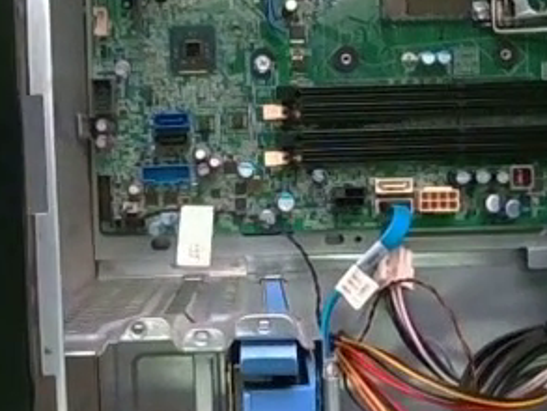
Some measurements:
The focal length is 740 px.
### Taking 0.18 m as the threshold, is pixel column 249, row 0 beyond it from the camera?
yes

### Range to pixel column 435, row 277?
Relative to the camera, pixel column 435, row 277 sits at a depth of 0.365 m.

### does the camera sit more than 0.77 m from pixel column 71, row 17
no

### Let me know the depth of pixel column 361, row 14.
The camera is separated from pixel column 361, row 14 by 0.347 m.

